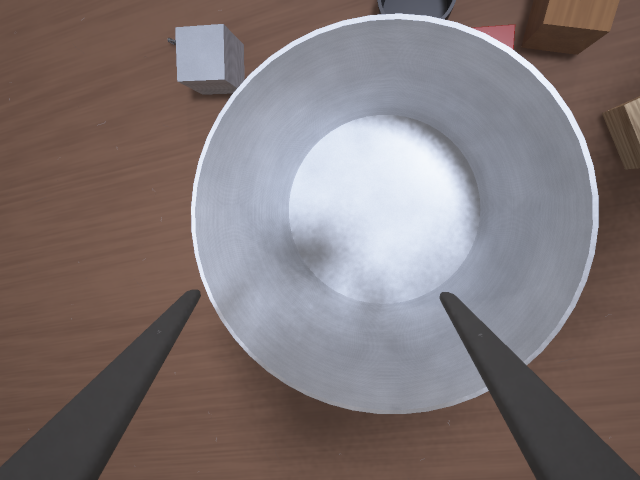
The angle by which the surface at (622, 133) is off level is 90 degrees.
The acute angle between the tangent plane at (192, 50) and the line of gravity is 90 degrees.
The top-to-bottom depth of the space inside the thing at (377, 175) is 13 centimetres.
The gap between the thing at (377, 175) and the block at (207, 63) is 7 centimetres.
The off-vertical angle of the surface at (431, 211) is 90 degrees.
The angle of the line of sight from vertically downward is 13 degrees.
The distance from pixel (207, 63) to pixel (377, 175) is 16 centimetres.
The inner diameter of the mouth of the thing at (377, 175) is 19 centimetres.
